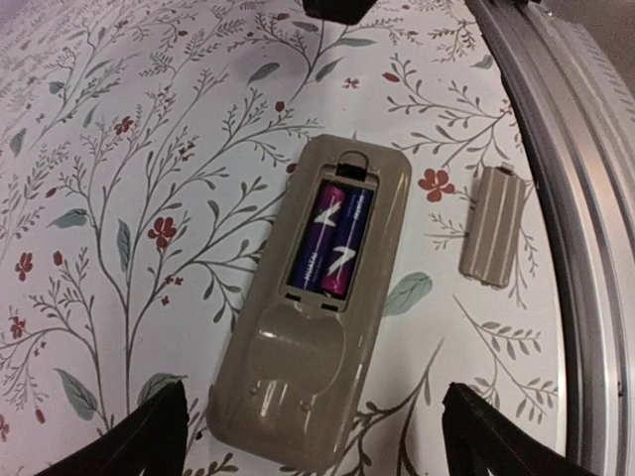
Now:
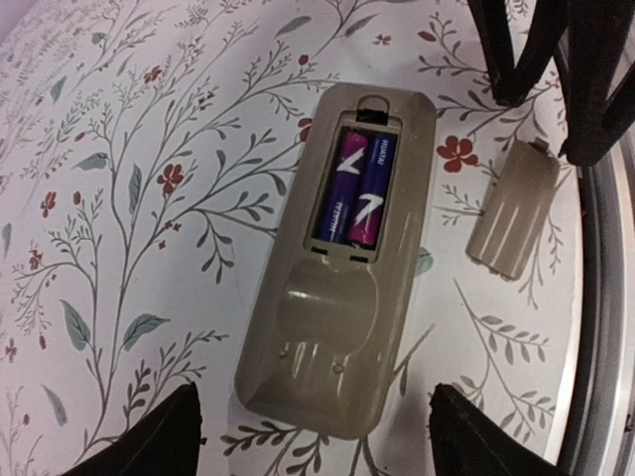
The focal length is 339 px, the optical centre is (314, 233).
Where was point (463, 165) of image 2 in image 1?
[443, 194]
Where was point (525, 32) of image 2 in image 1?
[475, 65]
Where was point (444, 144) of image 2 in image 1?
[423, 177]
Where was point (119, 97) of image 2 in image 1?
[90, 150]
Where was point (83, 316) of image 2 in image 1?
[86, 384]
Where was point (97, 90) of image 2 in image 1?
[64, 143]
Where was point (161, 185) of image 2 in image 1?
[153, 240]
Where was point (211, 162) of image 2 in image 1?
[204, 212]
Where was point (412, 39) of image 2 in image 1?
[378, 80]
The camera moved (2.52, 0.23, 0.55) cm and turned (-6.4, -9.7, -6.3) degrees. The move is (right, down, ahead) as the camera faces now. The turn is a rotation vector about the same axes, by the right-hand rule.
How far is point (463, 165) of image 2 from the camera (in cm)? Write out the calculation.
In image 1: (443, 194)
Lens distortion: too large to triangulate
Depth by eye ≈ 13.1 cm
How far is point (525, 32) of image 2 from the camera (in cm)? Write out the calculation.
In image 1: (475, 65)
Lens distortion: too large to triangulate
Depth by eye ≈ 15.4 cm
